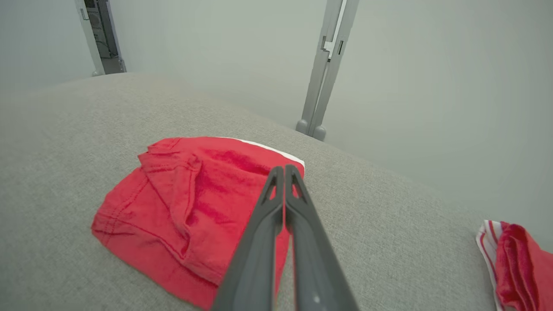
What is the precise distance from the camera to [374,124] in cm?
63.0

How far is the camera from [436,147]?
57.8 centimetres

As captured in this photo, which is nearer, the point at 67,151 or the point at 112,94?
the point at 67,151

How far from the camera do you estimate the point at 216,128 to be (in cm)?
36.7

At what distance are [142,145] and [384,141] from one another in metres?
0.618

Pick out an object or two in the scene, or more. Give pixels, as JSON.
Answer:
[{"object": "dark doorway", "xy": [101, 39]}]

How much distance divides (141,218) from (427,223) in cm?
32.0

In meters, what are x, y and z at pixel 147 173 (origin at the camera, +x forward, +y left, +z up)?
(0.203, 0.123, -0.018)

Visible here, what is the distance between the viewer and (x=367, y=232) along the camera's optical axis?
23.9 centimetres

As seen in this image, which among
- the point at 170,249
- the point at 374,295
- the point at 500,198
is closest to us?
the point at 170,249

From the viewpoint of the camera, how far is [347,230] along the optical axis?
9.33 inches

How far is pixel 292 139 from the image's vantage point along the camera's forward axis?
38.8cm

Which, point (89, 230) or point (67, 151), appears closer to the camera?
point (89, 230)

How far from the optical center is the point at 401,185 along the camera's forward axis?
32.5 cm

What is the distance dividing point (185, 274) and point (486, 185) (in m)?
0.752

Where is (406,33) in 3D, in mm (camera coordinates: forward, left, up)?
(496, -311, 288)

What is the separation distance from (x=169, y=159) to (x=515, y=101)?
0.696 meters

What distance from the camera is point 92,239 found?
193 millimetres
